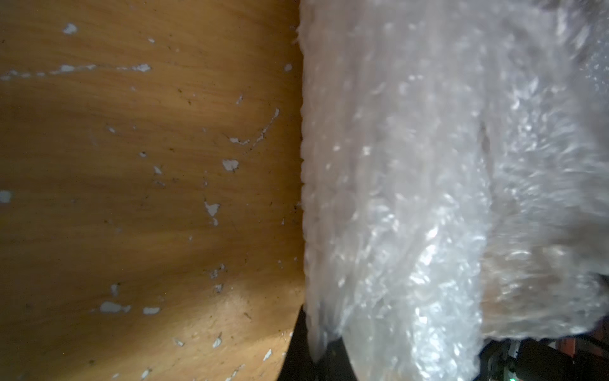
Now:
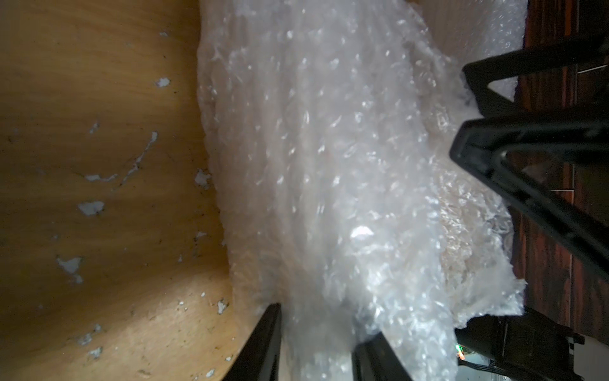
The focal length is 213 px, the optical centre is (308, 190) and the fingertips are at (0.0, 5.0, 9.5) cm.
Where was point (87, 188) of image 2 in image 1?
[229, 148]
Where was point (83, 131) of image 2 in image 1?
[232, 102]
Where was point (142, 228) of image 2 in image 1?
[260, 189]
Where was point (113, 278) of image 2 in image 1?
[236, 227]
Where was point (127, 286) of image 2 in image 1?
[245, 236]
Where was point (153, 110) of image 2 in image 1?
[279, 90]
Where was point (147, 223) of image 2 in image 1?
[264, 185]
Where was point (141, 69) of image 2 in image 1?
[275, 55]
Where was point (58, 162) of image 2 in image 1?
[215, 124]
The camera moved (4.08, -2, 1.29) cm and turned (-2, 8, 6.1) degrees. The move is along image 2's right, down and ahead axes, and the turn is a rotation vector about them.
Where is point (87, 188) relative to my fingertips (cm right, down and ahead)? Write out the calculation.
In image 1: (229, 148)
Lens distortion: small
With the camera's turn undone = (229, 148) rotated by (2, -8, -6.1) degrees = (188, 148)
Disparity in x = 188 - 87 = 101 px
Pixels from centre = 188 - 308 = -120 px
Depth = (focal length * move right - pixels from centre * move ahead) / disparity = (213 * 4.08 - (-120) * 1.29) / 101 = (869.04 - (-154.8)) / 101 = 1023.84 / 101 = 10.1 cm
Right of the camera = (x - centre x) * depth / focal length = (87 - 308) * 10.1 / 213 = -10.5 cm
Down from the camera = (y - centre y) * depth / focal length = (188 - 190) * 10.1 / 213 = -0.1 cm
From the fingertips = (right, down, depth) - fingertips = (-10.5, -0.1, 10.1) - (0.0, 5.0, 9.5) = (-10.5, -5.1, 0.6) cm
Would closing now pinch that exact spot? no
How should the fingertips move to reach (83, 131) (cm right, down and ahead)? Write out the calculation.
In image 1: (232, 102)
Lens distortion: small
With the camera's turn undone = (232, 102) rotated by (2, -8, -6.1) degrees = (185, 98)
Disparity in x = 185 - 83 = 102 px
Pixels from centre = 185 - 308 = -123 px
Depth = (focal length * move right - pixels from centre * move ahead) / disparity = (213 * 4.08 - (-123) * 1.29) / 102 = (869.04 - (-158.67)) / 102 = 1027.71 / 102 = 10.1 cm
Right of the camera ≈ -10.7 cm
Down from the camera ≈ -2.6 cm
From the fingertips = (right, down, depth) - fingertips = (-10.7, -2.6, 10.1) - (0.0, 5.0, 9.5) = (-10.7, -7.6, 0.6) cm
Would closing now pinch that exact spot? no
